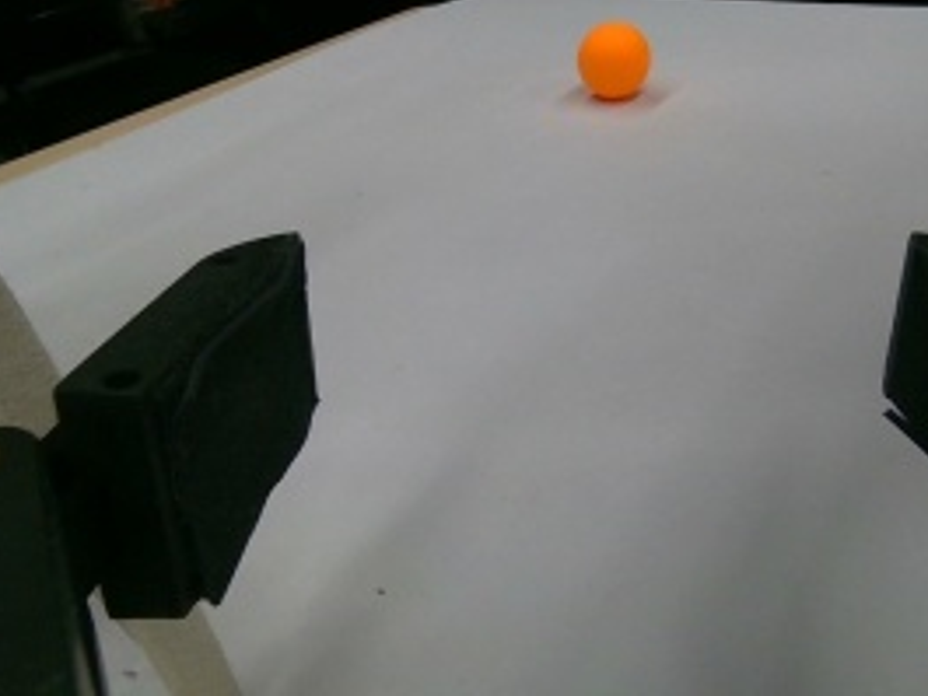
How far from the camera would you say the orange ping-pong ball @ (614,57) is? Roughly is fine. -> Approximately 40 centimeters
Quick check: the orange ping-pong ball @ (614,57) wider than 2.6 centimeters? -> Yes
